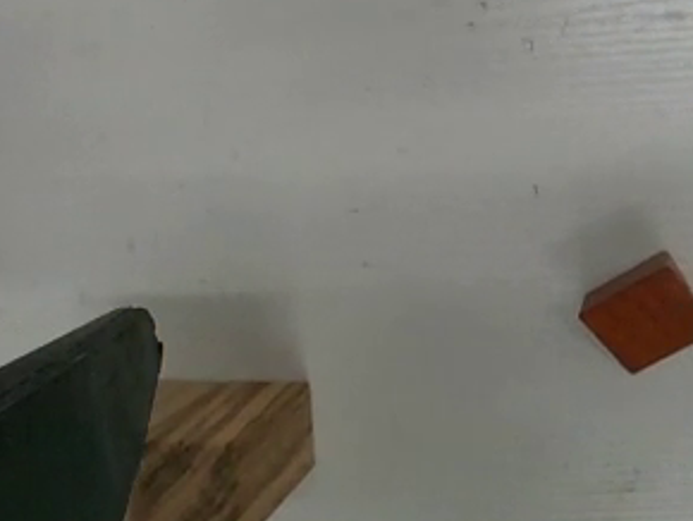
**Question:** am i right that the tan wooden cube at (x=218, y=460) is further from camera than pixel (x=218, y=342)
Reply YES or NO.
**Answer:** NO

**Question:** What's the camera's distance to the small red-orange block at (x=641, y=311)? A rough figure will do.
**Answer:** 10in

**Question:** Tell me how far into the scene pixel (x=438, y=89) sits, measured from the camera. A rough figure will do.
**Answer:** 11in

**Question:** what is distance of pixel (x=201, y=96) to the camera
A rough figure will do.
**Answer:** 12in

